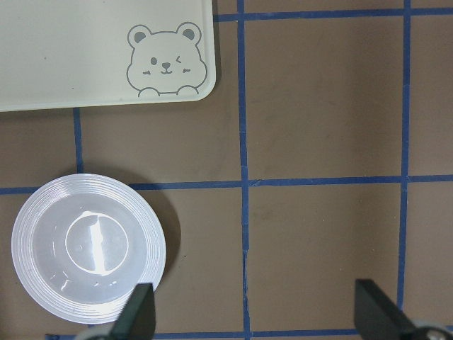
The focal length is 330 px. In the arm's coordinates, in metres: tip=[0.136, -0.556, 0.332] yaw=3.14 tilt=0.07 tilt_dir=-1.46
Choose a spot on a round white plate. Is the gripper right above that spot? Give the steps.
Round white plate: at (87, 241)
Where the gripper would land: (238, 200)
Gap right in the image ≈ -0.231 m
Gap up in the image ≈ -0.057 m
Image right, in the arm's axes = (cos(yaw), sin(yaw)) = (cos(3.14), sin(3.14)) = (-1.000, 0.002)
Image up, in the arm's axes = (-sin(yaw), cos(yaw)) = (-0.002, -1.000)
Move = gap right * image right + gap up * image up = -0.231 * (-1.000, 0.002) + (-0.057) * (-0.002, -1.000) = (0.231, 0.057) m
Target = tip + move = (0.136, -0.556) + (0.231, 0.057) = (0.367, -0.499) m
Length of the move = sqrt(0.231^2 + 0.057^2) = 0.238 m
Lined up (within 0.02 m)? 0.238 >= 0.02, so no
